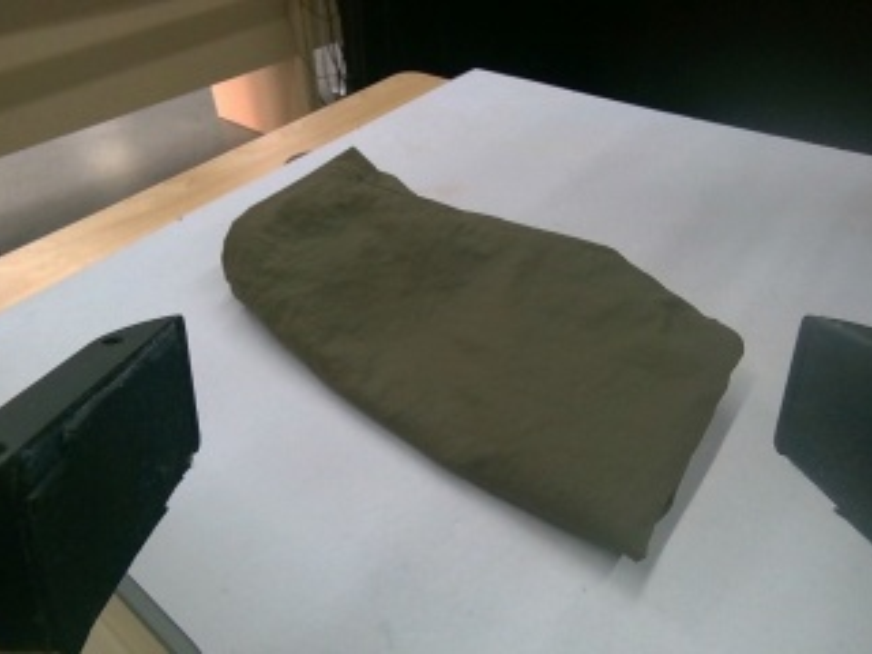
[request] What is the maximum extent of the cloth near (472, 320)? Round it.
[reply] I make the cloth near (472, 320) about 0.27 metres.
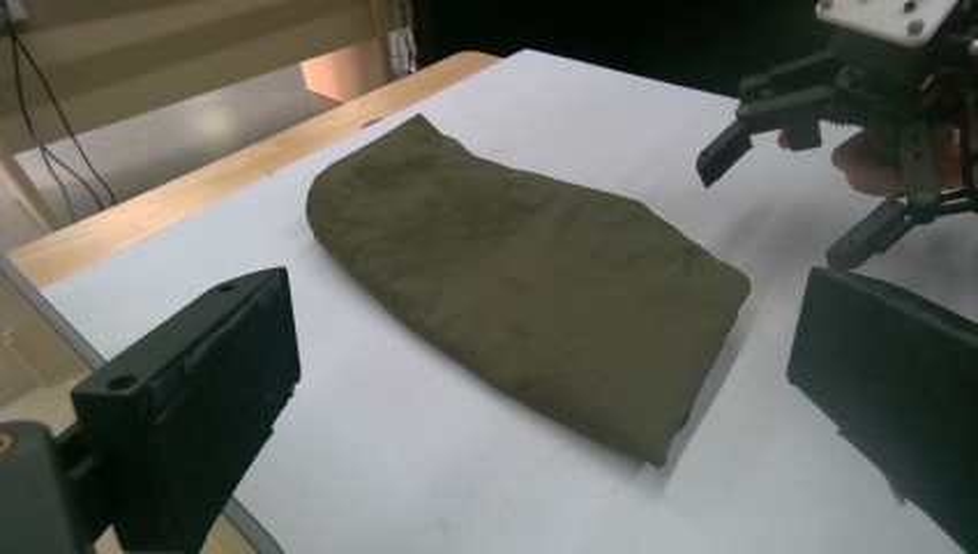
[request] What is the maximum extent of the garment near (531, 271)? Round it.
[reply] I make the garment near (531, 271) about 0.27 metres.
